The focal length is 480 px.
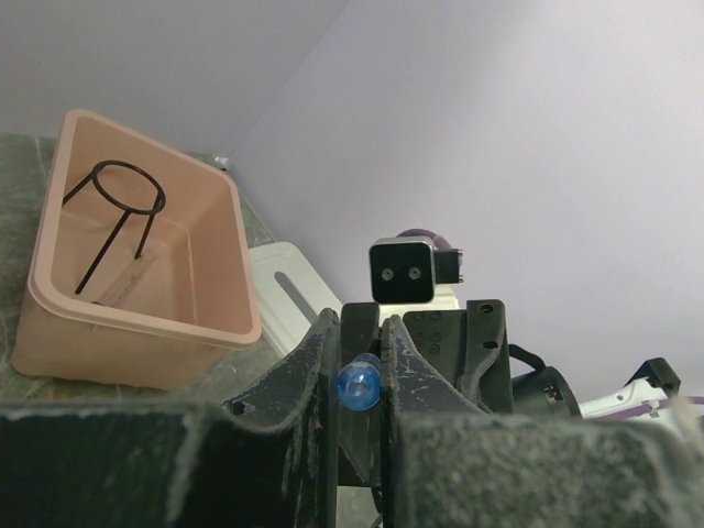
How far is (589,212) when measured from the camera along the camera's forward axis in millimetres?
695

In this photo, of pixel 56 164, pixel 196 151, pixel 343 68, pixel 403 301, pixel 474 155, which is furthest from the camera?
pixel 196 151

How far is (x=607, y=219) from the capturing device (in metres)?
0.683

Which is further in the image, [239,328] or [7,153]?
[7,153]

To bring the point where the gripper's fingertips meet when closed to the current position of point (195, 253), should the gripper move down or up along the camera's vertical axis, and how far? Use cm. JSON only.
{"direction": "up", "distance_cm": 3.3}

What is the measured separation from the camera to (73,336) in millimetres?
429

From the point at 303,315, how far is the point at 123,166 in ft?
1.153

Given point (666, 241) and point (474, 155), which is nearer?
point (666, 241)

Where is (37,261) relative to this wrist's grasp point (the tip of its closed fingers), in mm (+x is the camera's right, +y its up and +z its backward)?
(-259, 21, -252)

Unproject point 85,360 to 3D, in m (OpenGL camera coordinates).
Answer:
(-0.253, -0.092, -0.468)

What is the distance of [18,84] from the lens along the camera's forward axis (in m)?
0.625

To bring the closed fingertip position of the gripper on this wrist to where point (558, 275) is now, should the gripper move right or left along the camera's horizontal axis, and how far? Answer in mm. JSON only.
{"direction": "right", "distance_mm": 322}

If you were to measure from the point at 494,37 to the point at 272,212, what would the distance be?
528mm

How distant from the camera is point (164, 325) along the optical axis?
0.443m

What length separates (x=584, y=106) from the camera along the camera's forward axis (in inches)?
26.76

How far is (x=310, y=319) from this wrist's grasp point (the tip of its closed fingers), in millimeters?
673

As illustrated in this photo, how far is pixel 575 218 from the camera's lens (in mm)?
705

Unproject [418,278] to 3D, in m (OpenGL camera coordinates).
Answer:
(0.044, -0.010, -0.312)

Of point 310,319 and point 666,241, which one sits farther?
point 310,319

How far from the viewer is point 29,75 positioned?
0.624 metres

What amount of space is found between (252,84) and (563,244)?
2.009 ft

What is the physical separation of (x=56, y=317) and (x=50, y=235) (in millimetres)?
73

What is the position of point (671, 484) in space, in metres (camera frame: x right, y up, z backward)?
(0.022, -0.015, -0.031)

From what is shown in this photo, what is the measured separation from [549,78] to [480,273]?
32.2cm

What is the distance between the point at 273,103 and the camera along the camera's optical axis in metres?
0.954

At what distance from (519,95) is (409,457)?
0.788 metres

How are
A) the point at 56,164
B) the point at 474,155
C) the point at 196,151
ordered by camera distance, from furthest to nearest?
the point at 196,151 → the point at 474,155 → the point at 56,164
